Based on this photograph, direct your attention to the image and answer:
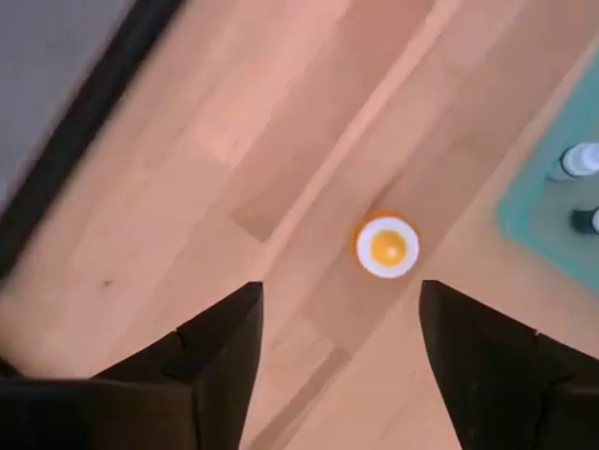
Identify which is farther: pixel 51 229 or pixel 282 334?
pixel 51 229

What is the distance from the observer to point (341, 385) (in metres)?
0.27

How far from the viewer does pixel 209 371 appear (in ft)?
0.20

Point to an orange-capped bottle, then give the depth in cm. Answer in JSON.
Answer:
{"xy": [387, 245], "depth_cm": 25.2}

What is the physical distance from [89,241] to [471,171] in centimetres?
27.3

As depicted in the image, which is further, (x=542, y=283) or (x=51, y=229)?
(x=51, y=229)

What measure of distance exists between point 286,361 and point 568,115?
24.4cm

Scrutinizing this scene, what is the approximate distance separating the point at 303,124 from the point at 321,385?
0.18 m

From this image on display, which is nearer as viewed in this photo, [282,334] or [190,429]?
[190,429]

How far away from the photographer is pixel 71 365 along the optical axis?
0.30m

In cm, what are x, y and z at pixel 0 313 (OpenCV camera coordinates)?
(-23.3, 6.8, 31.6)

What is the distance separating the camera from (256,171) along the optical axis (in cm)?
28.1

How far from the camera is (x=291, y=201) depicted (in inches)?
10.88

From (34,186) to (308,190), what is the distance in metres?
0.20

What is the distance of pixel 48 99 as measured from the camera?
28.7cm

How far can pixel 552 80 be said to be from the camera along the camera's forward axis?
0.830 feet

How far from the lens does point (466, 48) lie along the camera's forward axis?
262mm

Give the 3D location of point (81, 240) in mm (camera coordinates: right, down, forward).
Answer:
(-160, 12, 299)
